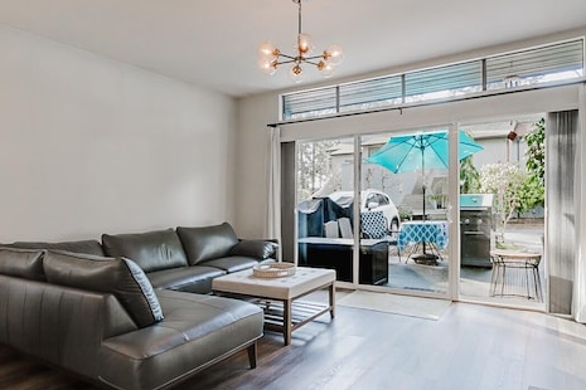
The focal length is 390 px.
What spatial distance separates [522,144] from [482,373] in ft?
10.5

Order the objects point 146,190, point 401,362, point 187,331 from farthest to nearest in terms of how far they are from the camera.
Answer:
point 146,190 > point 401,362 > point 187,331

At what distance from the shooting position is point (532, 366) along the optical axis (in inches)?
104

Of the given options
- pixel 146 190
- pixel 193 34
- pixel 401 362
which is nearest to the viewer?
pixel 401 362

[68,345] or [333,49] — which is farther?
[333,49]

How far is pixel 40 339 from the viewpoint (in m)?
2.47

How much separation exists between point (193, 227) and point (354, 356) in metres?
3.20

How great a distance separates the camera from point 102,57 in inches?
177

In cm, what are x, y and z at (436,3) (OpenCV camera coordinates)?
(119, -158, 326)

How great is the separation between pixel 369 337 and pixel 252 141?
3743 millimetres

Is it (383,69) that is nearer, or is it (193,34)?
(193,34)

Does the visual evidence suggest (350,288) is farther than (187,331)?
Yes

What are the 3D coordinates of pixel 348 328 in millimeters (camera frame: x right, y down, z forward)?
(511, 1232, 3530)

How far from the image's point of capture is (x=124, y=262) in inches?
87.9

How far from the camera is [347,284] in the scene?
206 inches

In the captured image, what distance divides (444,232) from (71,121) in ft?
14.0

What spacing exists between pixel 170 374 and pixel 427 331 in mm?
2297

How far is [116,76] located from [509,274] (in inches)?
210

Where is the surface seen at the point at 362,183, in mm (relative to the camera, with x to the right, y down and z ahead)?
(933, -155, 5224)

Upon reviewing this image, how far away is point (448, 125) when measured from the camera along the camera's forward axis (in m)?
4.55

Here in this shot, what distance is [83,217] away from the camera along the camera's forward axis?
4252 mm

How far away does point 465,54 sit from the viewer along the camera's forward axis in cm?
436

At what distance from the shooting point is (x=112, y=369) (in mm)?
2050
